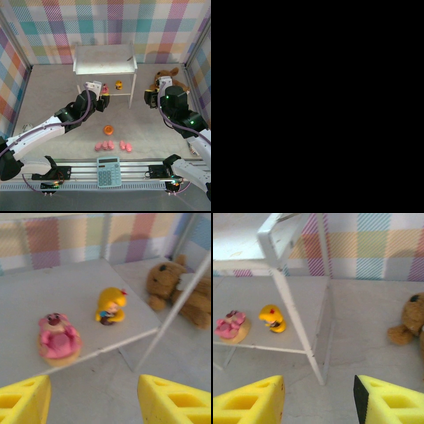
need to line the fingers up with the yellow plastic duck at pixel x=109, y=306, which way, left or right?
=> Right.
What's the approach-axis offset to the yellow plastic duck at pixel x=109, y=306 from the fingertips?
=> 13.5 cm.
